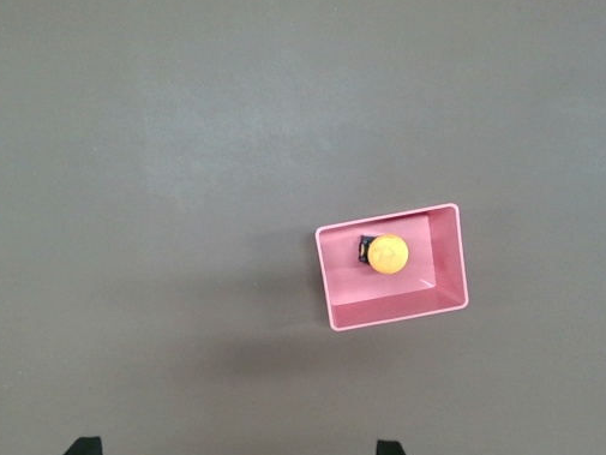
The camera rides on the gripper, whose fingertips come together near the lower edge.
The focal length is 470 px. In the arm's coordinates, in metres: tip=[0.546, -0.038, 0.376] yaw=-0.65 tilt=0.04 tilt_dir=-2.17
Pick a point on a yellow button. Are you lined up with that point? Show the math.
Yellow button: pixel (387, 253)
Where the gripper would land: (261, 284)
Error right in the image ≈ 0.124 m
Error up in the image ≈ 0.042 m
Image right, in the arm's axes = (cos(yaw), sin(yaw)) = (cos(-0.65), sin(-0.65)) = (0.796, -0.605)
Image up, in the arm's axes = (-sin(yaw), cos(yaw)) = (0.605, 0.796)
Move = error right × image right + error up × image up = 0.124 × (0.796, -0.605) + 0.042 × (0.605, 0.796) = (0.124, -0.042) m
Goal = tip + move = (0.546, -0.038) + (0.124, -0.042) = (0.670, -0.080) m
Distance to move = √(0.124² + (-0.042)²) = 0.131 m
Lined up (within 0.02 m)? 0.131 ≥ 0.02, so no
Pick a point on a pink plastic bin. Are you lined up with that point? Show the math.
Pink plastic bin: pixel (365, 298)
Where the gripper would land: (261, 284)
Error right in the image ≈ 0.121 m
Error up in the image ≈ -0.017 m
Image right, in the arm's axes = (cos(yaw), sin(yaw)) = (cos(-0.65), sin(-0.65)) = (0.796, -0.605)
Image up, in the arm's axes = (-sin(yaw), cos(yaw)) = (0.605, 0.796)
Move = error right × image right + error up × image up = 0.121 × (0.796, -0.605) + (-0.017) × (0.605, 0.796) = (0.086, -0.087) m
Goal = tip + move = (0.546, -0.038) + (0.086, -0.087) = (0.632, -0.125) m
Distance to move = √(0.086² + (-0.087)²) = 0.122 m
Lined up (within 0.02 m)? 0.122 ≥ 0.02, so no
